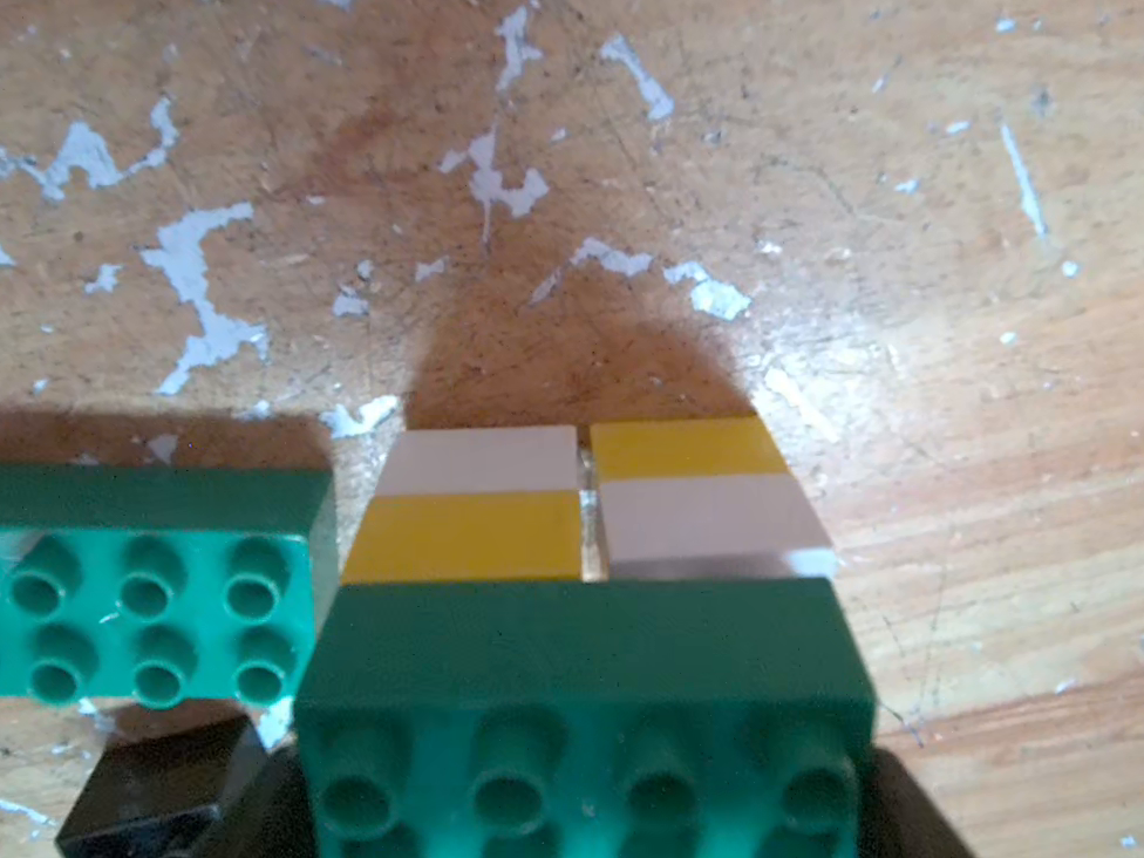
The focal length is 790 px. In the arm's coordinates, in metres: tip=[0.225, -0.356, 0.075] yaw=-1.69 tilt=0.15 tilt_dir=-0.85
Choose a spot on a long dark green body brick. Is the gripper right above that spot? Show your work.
Long dark green body brick: pixel (566, 747)
Going straight down, the gripper lands at: (576, 790)
Offset right in the picture ≈ -0.003 m
Offset up in the picture ≈ 0.013 m
Picture right, in the arm's axes = (cos(yaw), sin(yaw)) = (cos(-1.69), sin(-1.69)) = (-0.119, -0.993)
Picture up, in the arm's axes = (-sin(yaw), cos(yaw)) = (0.993, -0.119)
Move = offset right × picture right + offset up × picture up = -0.003 × (-0.119, -0.993) + 0.013 × (0.993, -0.119) = (0.013, 0.001) m
Target = tip + move = (0.225, -0.356) + (0.013, 0.001) = (0.238, -0.355) m
Distance to move = √(0.013² + 0.001²) = 0.013 m
Lined up (within 0.02 m)? 0.013 < 0.02, so yes
